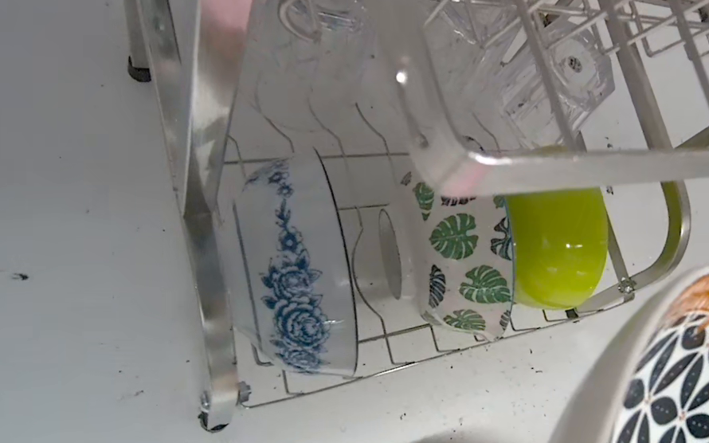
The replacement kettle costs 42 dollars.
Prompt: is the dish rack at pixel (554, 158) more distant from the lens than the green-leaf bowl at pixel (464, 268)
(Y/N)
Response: N

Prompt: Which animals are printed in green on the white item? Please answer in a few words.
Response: No animals; the print shows leaves.

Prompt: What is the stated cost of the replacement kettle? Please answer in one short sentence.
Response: The replacement kettle costs 42 dollars.

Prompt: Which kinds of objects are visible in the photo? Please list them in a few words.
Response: Bowls, clear glassware, metal rack

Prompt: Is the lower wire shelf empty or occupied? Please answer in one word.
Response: Occupied

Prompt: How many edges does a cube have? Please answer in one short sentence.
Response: A cube has twelve edges.

